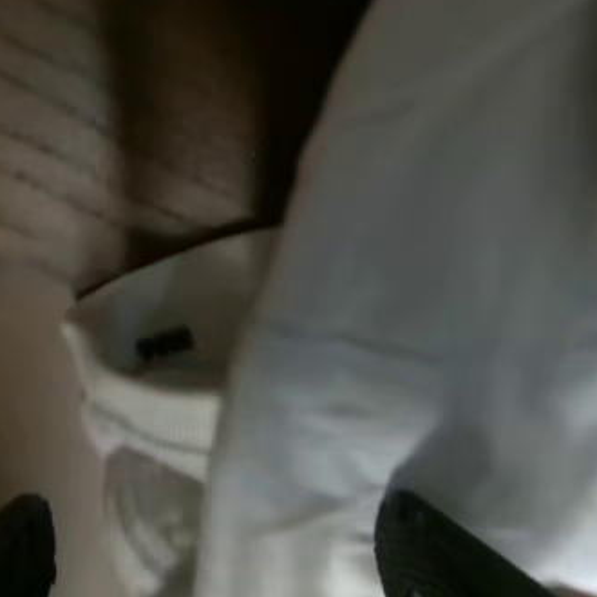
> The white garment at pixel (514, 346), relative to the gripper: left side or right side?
My answer: right.
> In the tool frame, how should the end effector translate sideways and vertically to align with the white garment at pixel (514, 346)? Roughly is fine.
It's 0.05 m to the right and 0.02 m up.
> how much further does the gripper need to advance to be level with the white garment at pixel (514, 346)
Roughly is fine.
About 0.02 m.
